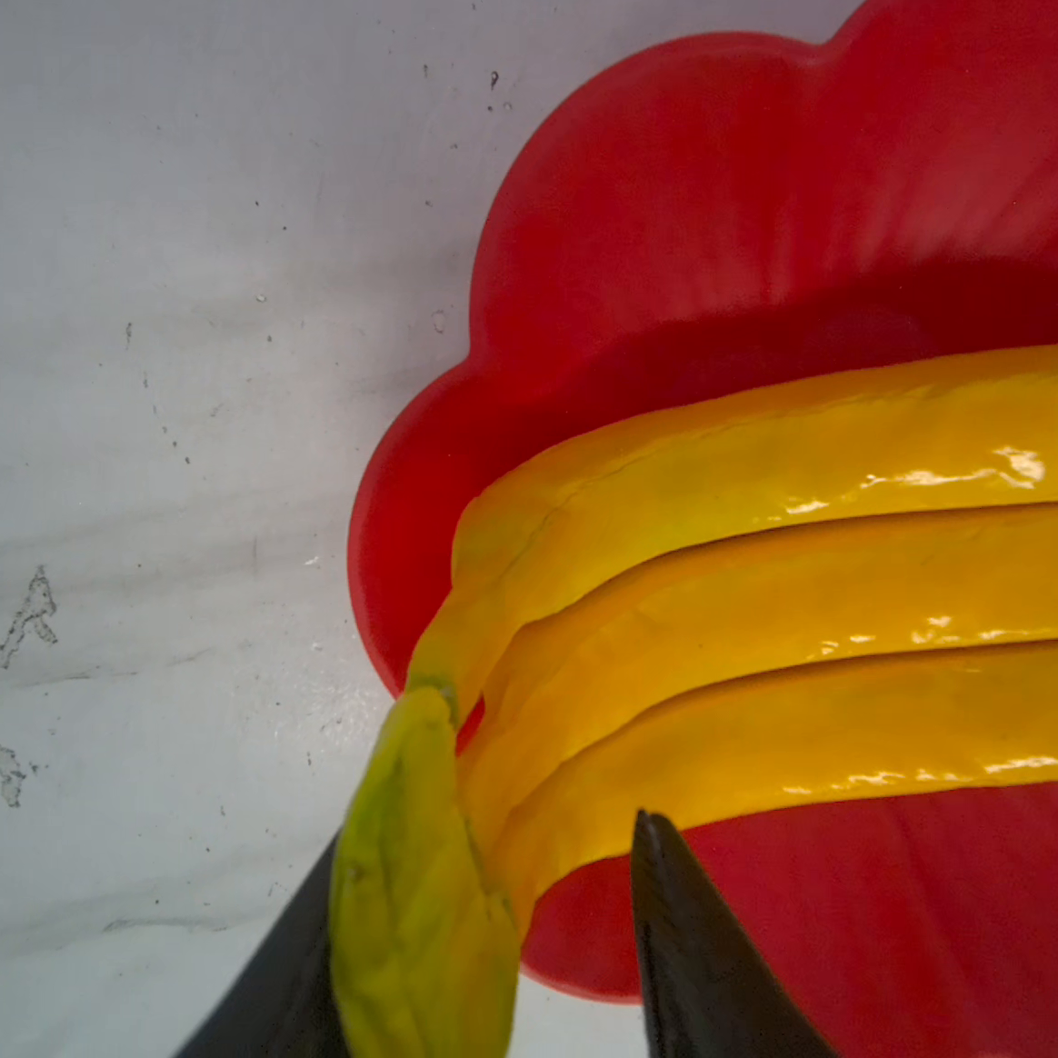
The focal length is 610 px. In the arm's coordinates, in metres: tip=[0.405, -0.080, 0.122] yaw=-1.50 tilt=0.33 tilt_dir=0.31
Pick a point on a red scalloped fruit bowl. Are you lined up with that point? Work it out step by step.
Red scalloped fruit bowl: pixel (1051, 158)
Spot straight below the gripper: (531, 626)
Offset right in the image ≈ 0.113 m
Offset up in the image ≈ 0.114 m
Image right, in the arm's axes = (cos(yaw), sin(yaw)) = (cos(-1.50), sin(-1.50)) = (0.071, -0.997)
Image up, in the arm's axes = (-sin(yaw), cos(yaw)) = (0.997, 0.071)
Move = offset right × image right + offset up × image up = 0.113 × (0.071, -0.997) + 0.114 × (0.997, 0.071) = (0.122, -0.105) m
Target = tip + move = (0.405, -0.080) + (0.122, -0.105) = (0.527, -0.185) m
Distance to move = √(0.122² + (-0.105)²) = 0.161 m
Lined up (within 0.02 m)? 0.161 ≥ 0.02, so no
